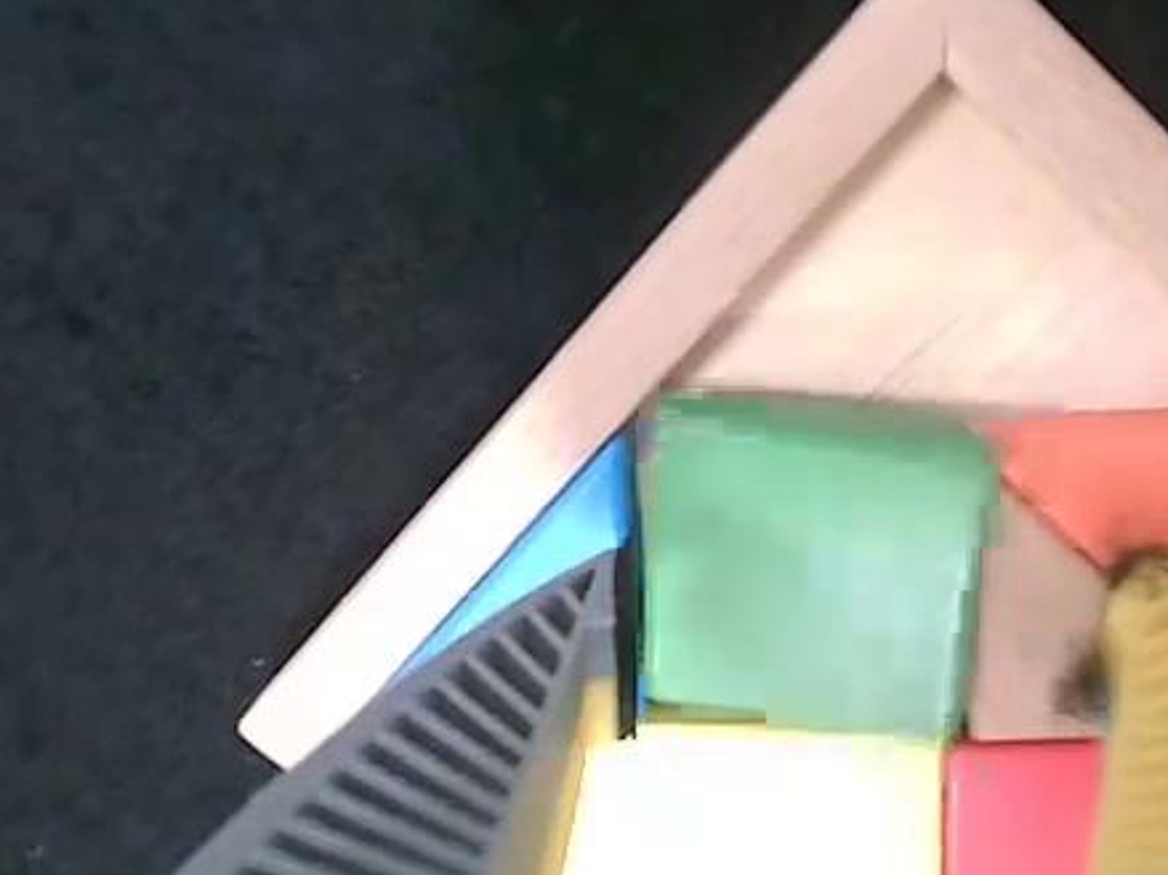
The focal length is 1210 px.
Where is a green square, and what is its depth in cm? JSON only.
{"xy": [804, 565], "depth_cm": 12.8}
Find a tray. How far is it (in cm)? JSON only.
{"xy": [951, 22], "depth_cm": 11.0}
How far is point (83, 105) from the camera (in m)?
0.12
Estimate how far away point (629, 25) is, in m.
0.12
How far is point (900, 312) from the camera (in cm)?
12.4
